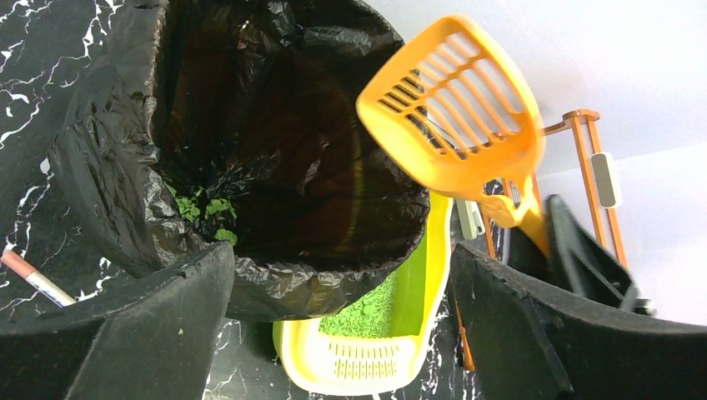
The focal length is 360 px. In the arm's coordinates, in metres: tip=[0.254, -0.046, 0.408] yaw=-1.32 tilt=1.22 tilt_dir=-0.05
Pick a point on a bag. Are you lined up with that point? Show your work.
Bag: at (212, 118)
Going straight down, the gripper lands at: (248, 259)
Offset right in the picture ≈ 0.025 m (measured in the arm's xy plane; from this camera angle, the point appears left of the landing spot)
Offset up in the picture ≈ 0.172 m
Picture right, in the arm's axes = (cos(yaw), sin(yaw)) = (cos(-1.32), sin(-1.32)) = (0.248, -0.969)
Picture up, in the arm's axes = (-sin(yaw), cos(yaw)) = (0.969, 0.248)
Move = offset right × picture right + offset up × picture up = 0.025 × (0.248, -0.969) + 0.172 × (0.969, 0.248) = (0.173, 0.018) m
New position = tip + move = (0.254, -0.046) + (0.173, 0.018) = (0.427, -0.028) m
Length of the move = √(0.173² + 0.018²) = 0.174 m
Lined up (within 0.02 m)? 0.174 ≥ 0.02, so no
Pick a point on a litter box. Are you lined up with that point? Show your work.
Litter box: at (337, 366)
Going straight down, the gripper lands at: (248, 259)
Offset right in the picture ≈ 0.234 m
Offset up in the picture ≈ -0.119 m
Picture right, in the arm's axes = (cos(yaw), sin(yaw)) = (cos(-1.32), sin(-1.32)) = (0.248, -0.969)
Picture up, in the arm's axes = (-sin(yaw), cos(yaw)) = (0.969, 0.248)
Move = offset right × picture right + offset up × picture up = 0.234 × (0.248, -0.969) + (-0.119) × (0.969, 0.248) = (-0.057, -0.256) m
New position = tip + move = (0.254, -0.046) + (-0.057, -0.256) = (0.197, -0.302) m
Length of the move = √((-0.057)² + (-0.256)²) = 0.262 m
Lined up (within 0.02 m)? 0.262 ≥ 0.02, so no
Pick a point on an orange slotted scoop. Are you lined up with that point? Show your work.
Orange slotted scoop: at (448, 106)
Going straight down, the gripper lands at: (248, 259)
Offset right in the picture ≈ 0.097 m
Offset up in the picture ≈ 0.102 m
Picture right, in the arm's axes = (cos(yaw), sin(yaw)) = (cos(-1.32), sin(-1.32)) = (0.248, -0.969)
Picture up, in the arm's axes = (-sin(yaw), cos(yaw)) = (0.969, 0.248)
Move = offset right × picture right + offset up × picture up = 0.097 × (0.248, -0.969) + 0.102 × (0.969, 0.248) = (0.123, -0.069) m
New position = tip + move = (0.254, -0.046) + (0.123, -0.069) = (0.377, -0.115) m
Length of the move = √(0.123² + (-0.069)²) = 0.141 m
Lined up (within 0.02 m)? 0.141 ≥ 0.02, so no
